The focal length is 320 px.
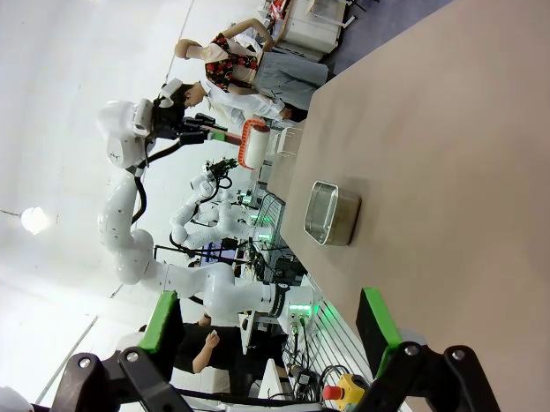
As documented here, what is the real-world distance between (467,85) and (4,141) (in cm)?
551.7

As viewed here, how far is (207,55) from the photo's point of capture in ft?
6.749

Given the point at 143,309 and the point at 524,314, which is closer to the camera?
the point at 524,314

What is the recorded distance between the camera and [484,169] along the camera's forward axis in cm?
31.7

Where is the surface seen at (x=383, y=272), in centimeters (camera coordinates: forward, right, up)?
(49.0, 17.6, -10.7)

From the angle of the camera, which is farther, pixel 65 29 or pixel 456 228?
pixel 65 29

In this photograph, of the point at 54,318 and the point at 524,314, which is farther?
the point at 54,318

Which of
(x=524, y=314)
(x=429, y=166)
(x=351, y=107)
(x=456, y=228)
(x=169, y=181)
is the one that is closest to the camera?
(x=524, y=314)

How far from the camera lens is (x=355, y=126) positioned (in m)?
0.739

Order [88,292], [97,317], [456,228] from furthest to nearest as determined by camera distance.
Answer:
[88,292] > [97,317] > [456,228]

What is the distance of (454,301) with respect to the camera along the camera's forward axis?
32.0 cm

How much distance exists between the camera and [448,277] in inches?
13.42

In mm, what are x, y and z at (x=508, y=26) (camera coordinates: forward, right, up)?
(279, 295, 230)

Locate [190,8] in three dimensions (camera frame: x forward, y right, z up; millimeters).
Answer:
(4311, -1354, 3171)

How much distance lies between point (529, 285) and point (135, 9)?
5.403 m

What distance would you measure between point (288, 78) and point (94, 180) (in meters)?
3.457

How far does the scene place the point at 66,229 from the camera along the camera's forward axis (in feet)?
13.775

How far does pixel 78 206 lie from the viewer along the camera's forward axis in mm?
4210

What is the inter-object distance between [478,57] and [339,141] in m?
0.503

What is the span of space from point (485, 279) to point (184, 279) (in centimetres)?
91.8

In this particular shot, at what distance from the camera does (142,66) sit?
4178mm

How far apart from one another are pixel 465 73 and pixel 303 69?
208.6cm

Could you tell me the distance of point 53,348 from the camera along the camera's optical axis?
2.562 m
